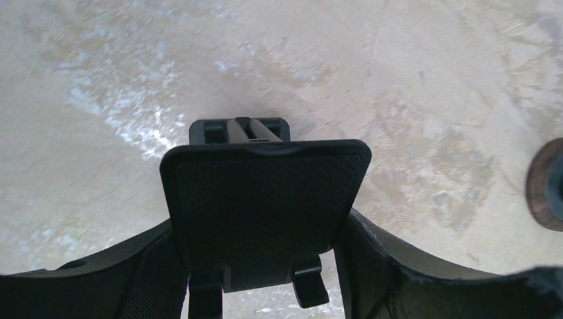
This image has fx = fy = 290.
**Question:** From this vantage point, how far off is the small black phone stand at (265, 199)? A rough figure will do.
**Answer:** 9 centimeters

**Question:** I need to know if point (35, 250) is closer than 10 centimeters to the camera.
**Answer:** no

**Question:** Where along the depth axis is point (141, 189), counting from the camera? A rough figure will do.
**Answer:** 20 centimeters

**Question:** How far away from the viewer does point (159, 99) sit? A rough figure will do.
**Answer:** 19 centimeters

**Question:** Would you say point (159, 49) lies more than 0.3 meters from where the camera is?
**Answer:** no

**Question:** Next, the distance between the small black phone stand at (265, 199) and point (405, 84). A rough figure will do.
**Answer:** 20 centimeters

